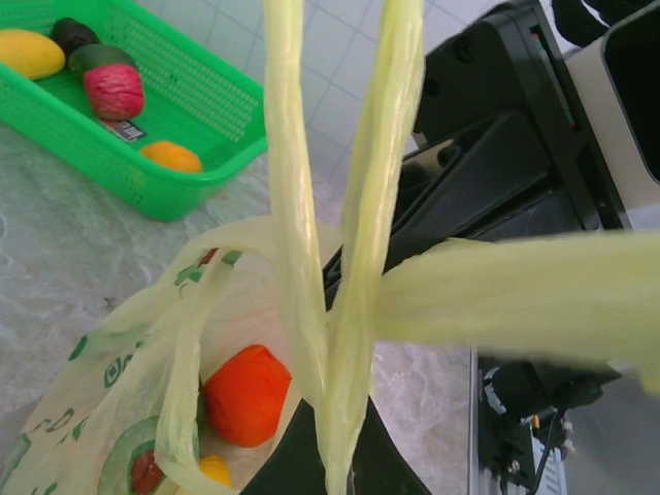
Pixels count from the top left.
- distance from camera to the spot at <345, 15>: 59.5 cm
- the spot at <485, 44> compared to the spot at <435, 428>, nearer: The spot at <485, 44>
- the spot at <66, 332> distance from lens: 32.8 cm
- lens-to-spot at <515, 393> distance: 46.2 cm
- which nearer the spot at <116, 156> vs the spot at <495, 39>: The spot at <495, 39>
